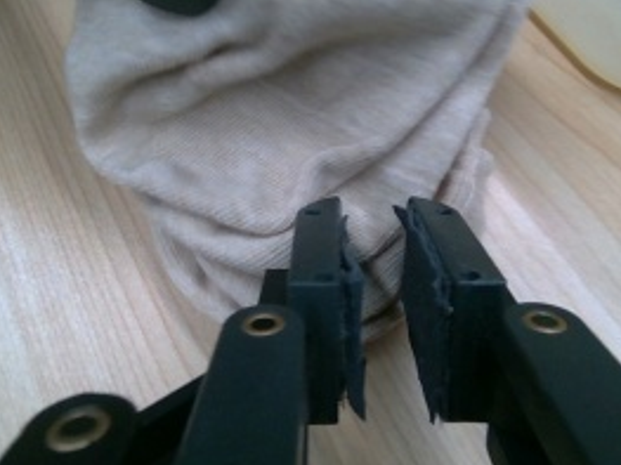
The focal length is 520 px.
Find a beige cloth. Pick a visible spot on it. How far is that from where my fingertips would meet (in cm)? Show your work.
Where the fingertips would meet: at (370, 235), depth ≈ 11.2 cm
Beige cloth: at (279, 102), depth ≈ 10.0 cm
Ahead = object depth - fingertip depth = 10.0 - 11.2 = -1.2 cm
Right of the fingertips ≈ -1.9 cm
Down from the fingertips ≈ -2.7 cm
Total distance = sqrt(ahead^2 + right^2 + down^2) = sqrt((-1.2)^2 + (-1.9)^2 + (-2.7)^2) = 3.5 cm
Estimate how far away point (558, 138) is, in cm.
13.7
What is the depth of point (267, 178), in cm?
9.1
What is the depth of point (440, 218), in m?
0.086
